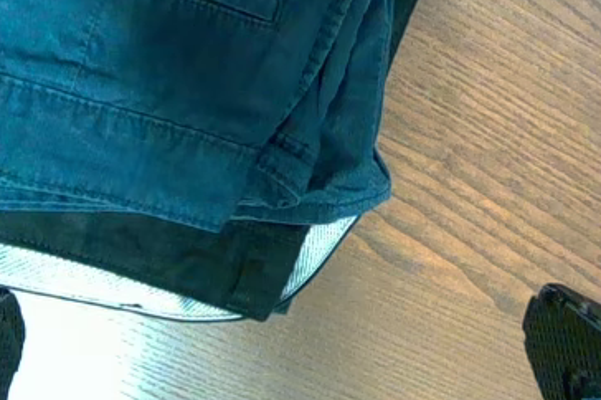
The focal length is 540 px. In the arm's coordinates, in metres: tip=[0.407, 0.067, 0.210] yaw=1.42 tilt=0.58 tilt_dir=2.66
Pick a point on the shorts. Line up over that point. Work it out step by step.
Shorts: at (73, 23)
Where the gripper would land: (206, 229)
Offset right in the picture: about -0.055 m
Offset up in the picture: about 0.083 m
Picture right, in the arm's axes = (cos(yaw), sin(yaw)) = (cos(1.42), sin(1.42)) = (0.150, 0.989)
Picture up, in the arm's axes = (-sin(yaw), cos(yaw)) = (-0.989, 0.150)
Move = offset right * picture right + offset up * picture up = -0.055 * (0.150, 0.989) + 0.083 * (-0.989, 0.150) = (-0.090, -0.042) m
Goal = tip + move = (0.407, 0.067) + (-0.090, -0.042) = (0.317, 0.025) m
Distance to move = sqrt((-0.090)^2 + (-0.042)^2) = 0.099 m
Lined up already (within 0.02 m)? 0.099 >= 0.02, so no
